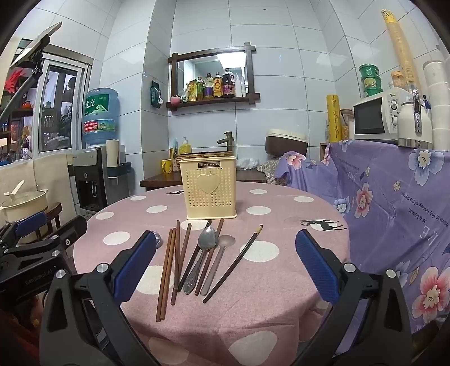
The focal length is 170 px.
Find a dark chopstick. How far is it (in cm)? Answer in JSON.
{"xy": [260, 228], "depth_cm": 37.3}
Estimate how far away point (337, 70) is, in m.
1.00
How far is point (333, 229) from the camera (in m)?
0.33
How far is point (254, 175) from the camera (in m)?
1.06
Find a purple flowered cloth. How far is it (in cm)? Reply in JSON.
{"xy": [358, 176], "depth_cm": 67.1}
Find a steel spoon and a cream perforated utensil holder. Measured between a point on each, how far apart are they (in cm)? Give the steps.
Steel spoon: pixel (207, 239), depth: about 31.0 cm
Cream perforated utensil holder: pixel (208, 178), depth: about 42.2 cm
Difference in the image plane: about 11.5 cm
Depth difference = 42.2 - 31.0 = 11.2 cm
Distance = sqrt(difference in the image plane^2 + depth difference^2) = sqrt(11.5^2 + 11.2^2) = 16.1 cm
